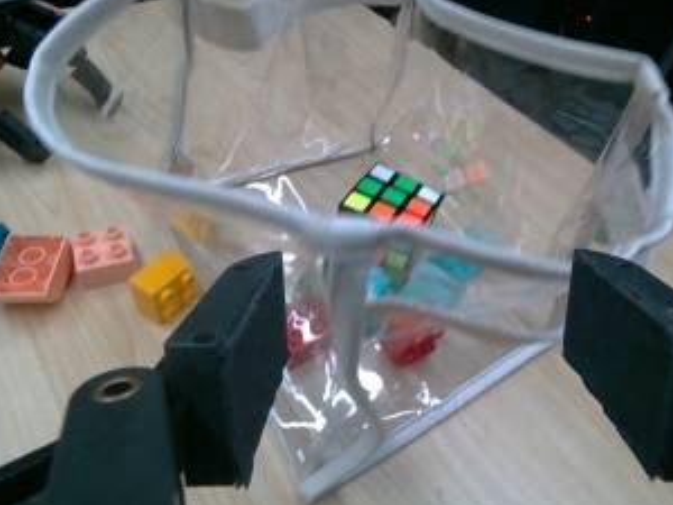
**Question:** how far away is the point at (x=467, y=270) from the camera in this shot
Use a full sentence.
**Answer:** Seen from the camera, the point at (x=467, y=270) lies at a depth of 35.3 centimeters.

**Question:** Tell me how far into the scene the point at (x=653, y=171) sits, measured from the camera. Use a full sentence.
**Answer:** The camera sees the point at (x=653, y=171) at a depth of 16.1 centimeters.

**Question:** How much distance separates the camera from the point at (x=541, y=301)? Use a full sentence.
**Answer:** The estimated depth of the point at (x=541, y=301) from the camera is 35.8 centimeters.

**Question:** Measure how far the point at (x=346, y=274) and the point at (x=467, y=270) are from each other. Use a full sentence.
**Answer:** The actual distance between the point at (x=346, y=274) and the point at (x=467, y=270) is close to 24.7 centimeters.

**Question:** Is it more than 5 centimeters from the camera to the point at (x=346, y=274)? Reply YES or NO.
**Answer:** YES.

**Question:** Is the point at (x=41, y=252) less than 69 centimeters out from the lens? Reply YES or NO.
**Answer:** YES.

